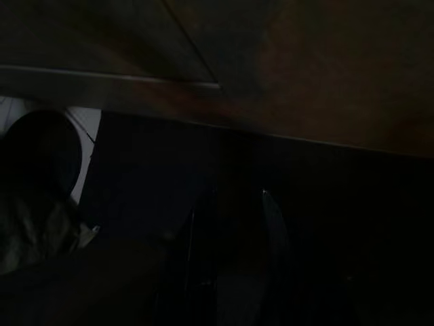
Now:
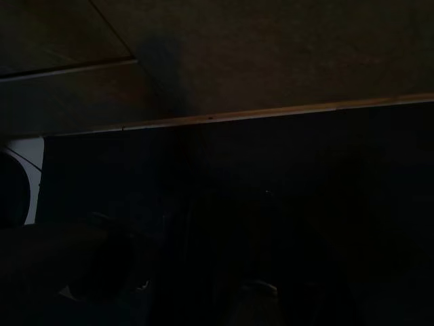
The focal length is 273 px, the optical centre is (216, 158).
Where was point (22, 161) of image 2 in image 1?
[79, 128]
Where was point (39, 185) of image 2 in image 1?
[91, 156]
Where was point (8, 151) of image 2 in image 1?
[67, 114]
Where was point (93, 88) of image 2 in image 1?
[161, 94]
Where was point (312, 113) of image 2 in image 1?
[401, 154]
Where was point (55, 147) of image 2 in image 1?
[111, 122]
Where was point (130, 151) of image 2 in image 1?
[184, 146]
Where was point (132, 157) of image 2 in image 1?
[185, 153]
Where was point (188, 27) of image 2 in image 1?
[298, 72]
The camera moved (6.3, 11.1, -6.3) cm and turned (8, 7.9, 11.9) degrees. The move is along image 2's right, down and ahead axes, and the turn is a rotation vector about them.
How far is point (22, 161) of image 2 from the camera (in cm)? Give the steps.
Match in image 1: (79, 128)
Lens distortion: small
With the camera's turn undone = (79, 128) rotated by (-8, -7.9, -11.9) degrees = (28, 201)
Parallax in y = 201 - 161 = 40 px
Pixels from centre = 201 - 158 = 43 px
Depth = (focal length · move down - pixels from centre · move ahead) / parallax = (273 · 11.1 - 43 · (-6.3)) / 40 = (3030.3 - (-270.9)) / 40 = 3301.2 / 40 = 82.5 cm
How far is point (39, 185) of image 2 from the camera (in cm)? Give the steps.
Match in image 1: (91, 156)
Lens distortion: small
With the camera's turn undone = (91, 156) rotated by (-8, -7.9, -11.9) degrees = (46, 228)
Parallax in y = 228 - 185 = 43 px
Pixels from centre = 228 - 158 = 70 px
Depth = (focal length · move down - pixels from centre · move ahead) / parallax = (273 · 11.1 - 70 · (-6.3)) / 43 = (3030.3 - (-441)) / 43 = 3471.3 / 43 = 80.7 cm
